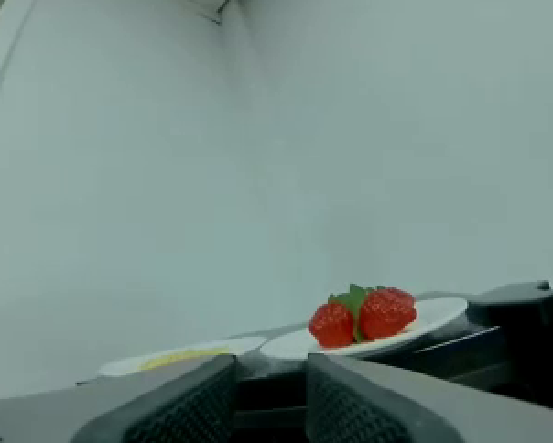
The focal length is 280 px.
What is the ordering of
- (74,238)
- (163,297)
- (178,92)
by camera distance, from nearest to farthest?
(74,238), (163,297), (178,92)

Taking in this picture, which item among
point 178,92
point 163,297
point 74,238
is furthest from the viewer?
point 178,92

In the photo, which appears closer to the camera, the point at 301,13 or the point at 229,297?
the point at 229,297

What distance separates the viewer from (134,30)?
0.92 m

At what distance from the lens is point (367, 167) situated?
89.3 cm

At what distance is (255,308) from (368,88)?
0.84 meters

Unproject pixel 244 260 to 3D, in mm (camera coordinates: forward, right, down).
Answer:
(922, -108, 133)

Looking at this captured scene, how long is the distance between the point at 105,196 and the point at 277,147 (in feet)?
2.21

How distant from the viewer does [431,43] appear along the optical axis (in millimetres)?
745

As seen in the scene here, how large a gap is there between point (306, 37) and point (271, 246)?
2.903ft

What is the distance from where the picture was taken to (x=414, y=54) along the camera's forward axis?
0.78m

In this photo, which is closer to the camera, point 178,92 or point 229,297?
point 229,297

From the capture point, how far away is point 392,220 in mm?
838

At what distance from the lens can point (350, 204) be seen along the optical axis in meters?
0.92

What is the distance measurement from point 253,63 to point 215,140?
18.72 inches

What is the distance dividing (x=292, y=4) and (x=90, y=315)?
1.44 metres

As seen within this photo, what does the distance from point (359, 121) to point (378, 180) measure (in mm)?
219

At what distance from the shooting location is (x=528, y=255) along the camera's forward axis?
1.957 ft

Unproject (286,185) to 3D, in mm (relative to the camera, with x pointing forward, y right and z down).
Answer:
(1065, 39, -138)

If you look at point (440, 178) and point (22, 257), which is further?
point (440, 178)

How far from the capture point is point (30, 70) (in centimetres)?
59.0

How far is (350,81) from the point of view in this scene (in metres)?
0.93

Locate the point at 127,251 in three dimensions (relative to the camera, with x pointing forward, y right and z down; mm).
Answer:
(662, -384, 78)
